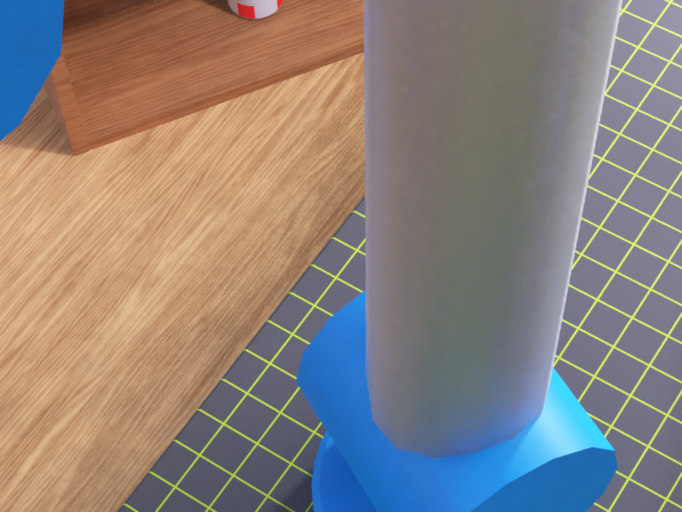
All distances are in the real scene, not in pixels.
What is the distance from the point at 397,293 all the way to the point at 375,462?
137mm

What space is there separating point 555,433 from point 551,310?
0.312 feet

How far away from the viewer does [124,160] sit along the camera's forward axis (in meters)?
1.808

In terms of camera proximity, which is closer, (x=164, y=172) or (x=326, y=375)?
(x=326, y=375)

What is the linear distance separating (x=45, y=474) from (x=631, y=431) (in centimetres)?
87.9

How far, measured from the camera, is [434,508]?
0.690 m

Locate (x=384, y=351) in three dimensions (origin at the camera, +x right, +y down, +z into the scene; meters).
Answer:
(0.018, 0.038, 0.650)

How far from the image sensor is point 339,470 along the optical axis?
31.77 inches

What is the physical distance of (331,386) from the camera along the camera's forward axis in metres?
0.734

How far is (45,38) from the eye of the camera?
15.09 inches

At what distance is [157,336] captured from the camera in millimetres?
1682

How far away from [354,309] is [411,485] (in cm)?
8.5

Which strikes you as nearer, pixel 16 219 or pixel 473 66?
pixel 473 66

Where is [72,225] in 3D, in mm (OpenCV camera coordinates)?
(-294, -33, 1762)

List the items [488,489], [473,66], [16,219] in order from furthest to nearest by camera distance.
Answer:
[16,219] > [488,489] > [473,66]

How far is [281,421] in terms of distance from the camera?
86.2 cm

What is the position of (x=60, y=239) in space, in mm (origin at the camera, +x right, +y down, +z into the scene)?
(-306, -18, 1752)

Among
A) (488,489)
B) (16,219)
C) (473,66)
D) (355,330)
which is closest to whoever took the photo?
(473,66)

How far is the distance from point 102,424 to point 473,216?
3.737ft

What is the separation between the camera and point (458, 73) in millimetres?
480

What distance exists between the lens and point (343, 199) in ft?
5.810

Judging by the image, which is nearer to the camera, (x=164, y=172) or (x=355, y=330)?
(x=355, y=330)

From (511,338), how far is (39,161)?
4.174ft
